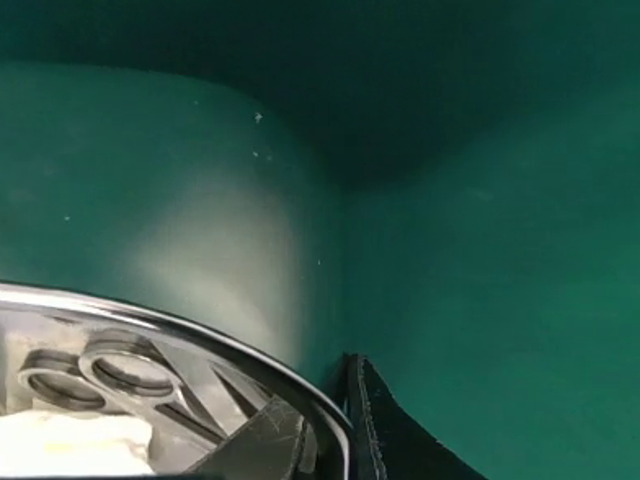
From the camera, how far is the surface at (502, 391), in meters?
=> approx. 0.232 m
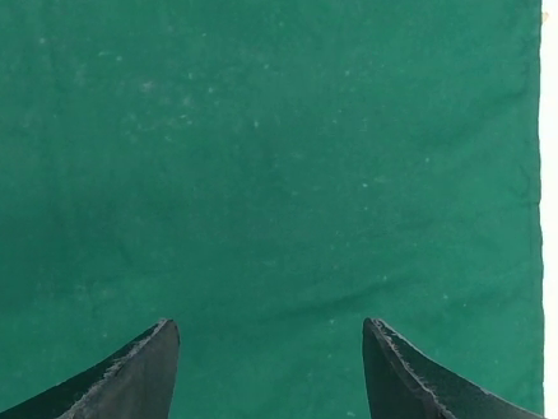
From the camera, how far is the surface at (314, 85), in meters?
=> approx. 0.272 m
